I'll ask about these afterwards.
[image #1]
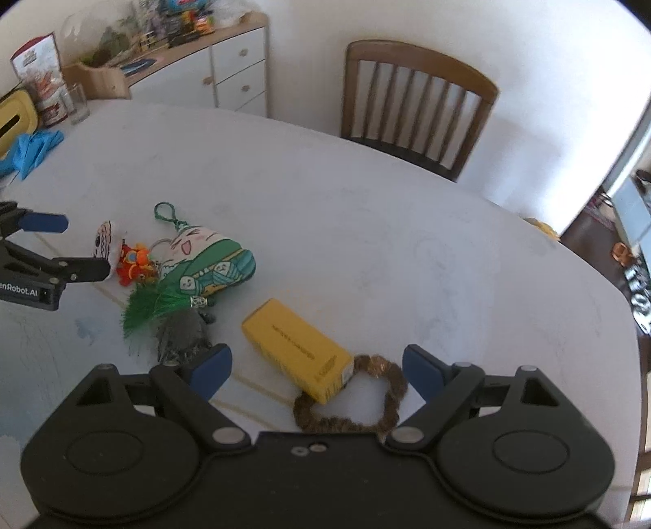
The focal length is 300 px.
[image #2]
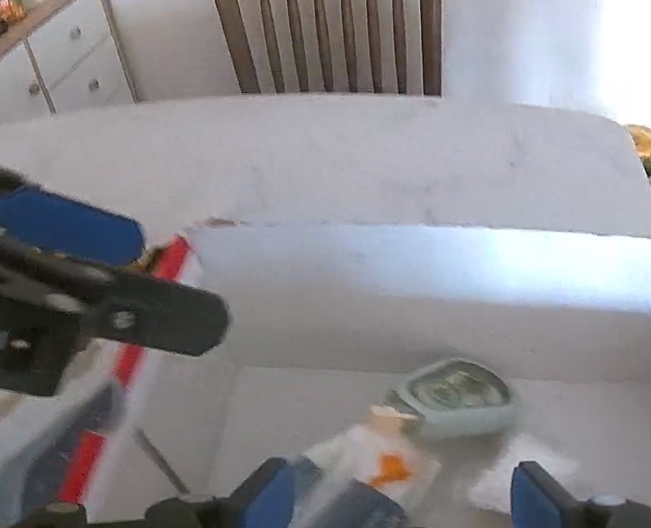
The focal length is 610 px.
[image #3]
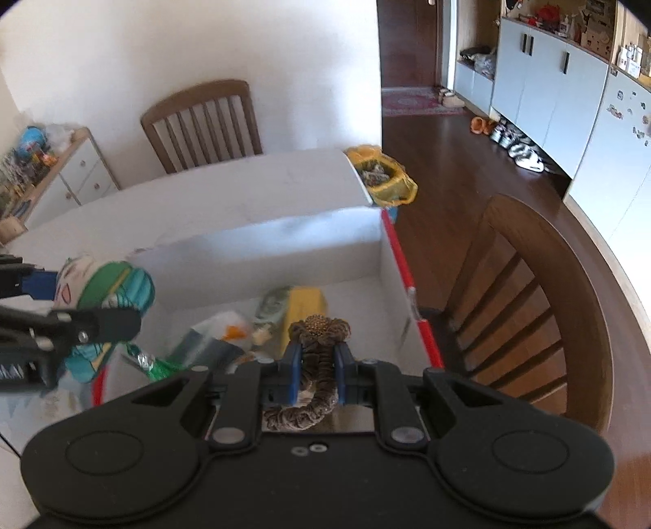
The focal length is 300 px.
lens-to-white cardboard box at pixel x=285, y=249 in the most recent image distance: 306 millimeters.
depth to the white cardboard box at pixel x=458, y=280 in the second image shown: 297 millimeters.
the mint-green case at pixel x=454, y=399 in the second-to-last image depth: 290 millimeters.
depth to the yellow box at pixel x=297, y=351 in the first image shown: 178 millimeters.
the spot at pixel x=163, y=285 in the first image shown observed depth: 203 millimeters.
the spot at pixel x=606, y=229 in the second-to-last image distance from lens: 416 millimeters.
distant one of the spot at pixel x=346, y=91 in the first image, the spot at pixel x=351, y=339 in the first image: The spot at pixel x=346, y=91 in the first image.
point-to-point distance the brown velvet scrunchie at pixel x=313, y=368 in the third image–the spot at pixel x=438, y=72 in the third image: 3143 millimeters.
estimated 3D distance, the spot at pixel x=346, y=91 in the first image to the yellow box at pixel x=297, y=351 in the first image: 870 millimeters.
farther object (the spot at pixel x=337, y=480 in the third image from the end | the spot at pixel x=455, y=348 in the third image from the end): The spot at pixel x=455, y=348 in the third image from the end.
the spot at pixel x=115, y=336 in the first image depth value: 208 millimeters.
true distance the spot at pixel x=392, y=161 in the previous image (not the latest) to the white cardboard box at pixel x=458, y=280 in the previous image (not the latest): 236 millimeters.
